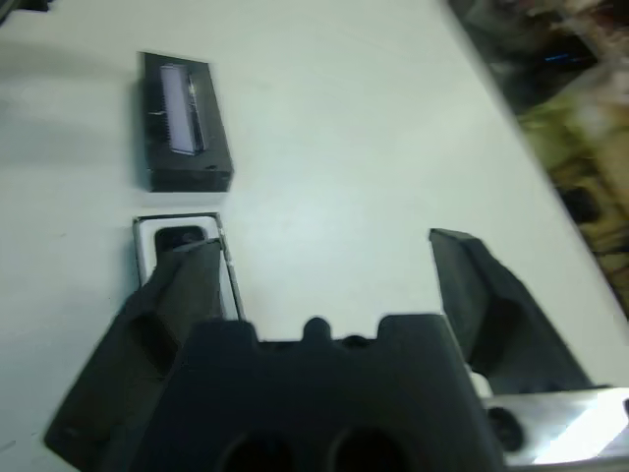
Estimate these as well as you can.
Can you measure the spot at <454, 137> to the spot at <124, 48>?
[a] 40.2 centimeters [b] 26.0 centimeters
a
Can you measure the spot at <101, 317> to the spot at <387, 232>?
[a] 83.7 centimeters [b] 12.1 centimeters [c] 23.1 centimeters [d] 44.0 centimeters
c
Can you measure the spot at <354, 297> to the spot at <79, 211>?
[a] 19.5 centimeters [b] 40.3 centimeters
a
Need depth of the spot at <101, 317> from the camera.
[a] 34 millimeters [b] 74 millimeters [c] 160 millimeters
c
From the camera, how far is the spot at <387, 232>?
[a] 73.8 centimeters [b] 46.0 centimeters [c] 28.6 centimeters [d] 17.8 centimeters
c
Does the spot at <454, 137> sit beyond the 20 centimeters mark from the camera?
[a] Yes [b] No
a
